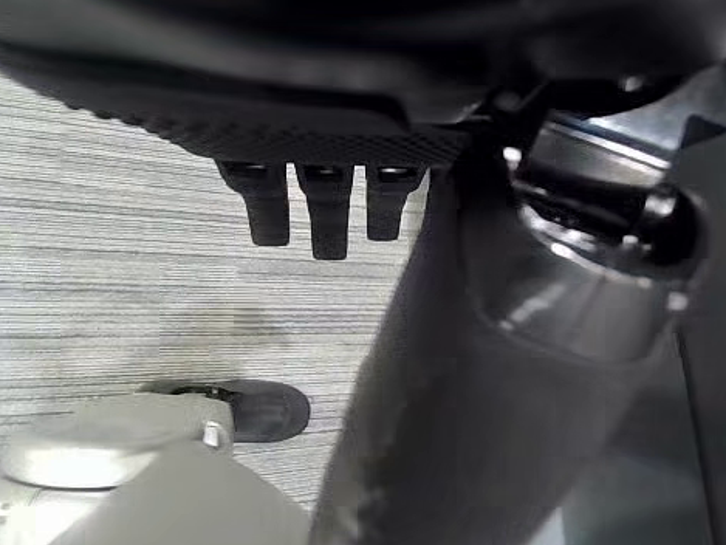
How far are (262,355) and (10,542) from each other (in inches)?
14.42

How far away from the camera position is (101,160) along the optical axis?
0.56m

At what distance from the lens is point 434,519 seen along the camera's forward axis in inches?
2.99

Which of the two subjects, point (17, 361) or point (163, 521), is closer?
point (163, 521)

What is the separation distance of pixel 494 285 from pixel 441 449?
2.7 cm

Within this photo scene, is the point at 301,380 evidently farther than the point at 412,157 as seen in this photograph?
Yes

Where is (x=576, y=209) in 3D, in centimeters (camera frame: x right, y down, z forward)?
(2.8, -0.8, 6.0)

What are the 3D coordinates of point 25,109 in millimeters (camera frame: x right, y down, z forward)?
(-383, -186, 542)

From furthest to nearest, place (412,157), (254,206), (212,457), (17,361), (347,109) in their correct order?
(17,361) > (212,457) > (254,206) > (412,157) > (347,109)

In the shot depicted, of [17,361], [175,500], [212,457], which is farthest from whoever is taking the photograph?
[17,361]

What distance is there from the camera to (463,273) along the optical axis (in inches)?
2.36

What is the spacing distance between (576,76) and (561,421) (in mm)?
43

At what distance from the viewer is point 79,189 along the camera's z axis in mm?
545

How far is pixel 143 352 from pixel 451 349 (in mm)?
545

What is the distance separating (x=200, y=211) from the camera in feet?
1.90

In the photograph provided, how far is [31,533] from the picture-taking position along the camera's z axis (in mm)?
210

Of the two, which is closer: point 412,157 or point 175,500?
point 412,157

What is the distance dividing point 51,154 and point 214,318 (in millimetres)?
259

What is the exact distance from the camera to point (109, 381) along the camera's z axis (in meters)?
0.53

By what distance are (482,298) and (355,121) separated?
0.03 metres

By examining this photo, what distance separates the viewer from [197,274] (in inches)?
22.36

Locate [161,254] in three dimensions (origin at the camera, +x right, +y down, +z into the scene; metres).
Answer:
(-0.235, -0.021, 0.559)

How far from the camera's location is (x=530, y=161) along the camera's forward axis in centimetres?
5.9
